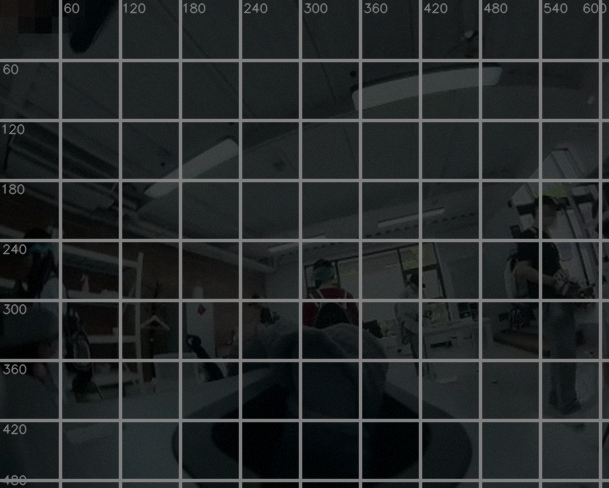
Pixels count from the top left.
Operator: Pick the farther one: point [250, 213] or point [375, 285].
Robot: Point [375, 285].
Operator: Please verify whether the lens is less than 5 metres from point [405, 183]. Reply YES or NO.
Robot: YES.
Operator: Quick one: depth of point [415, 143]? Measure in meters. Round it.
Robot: 2.2 metres.
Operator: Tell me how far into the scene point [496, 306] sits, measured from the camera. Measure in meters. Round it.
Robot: 3.3 metres.
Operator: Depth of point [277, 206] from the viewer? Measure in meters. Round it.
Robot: 3.4 metres.
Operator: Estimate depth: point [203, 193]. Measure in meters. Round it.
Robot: 2.8 metres.
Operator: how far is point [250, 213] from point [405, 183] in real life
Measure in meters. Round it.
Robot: 2.5 metres.
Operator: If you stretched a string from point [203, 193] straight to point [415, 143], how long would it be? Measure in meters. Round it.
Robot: 2.8 metres.
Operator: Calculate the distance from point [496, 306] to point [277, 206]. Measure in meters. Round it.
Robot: 4.9 metres.
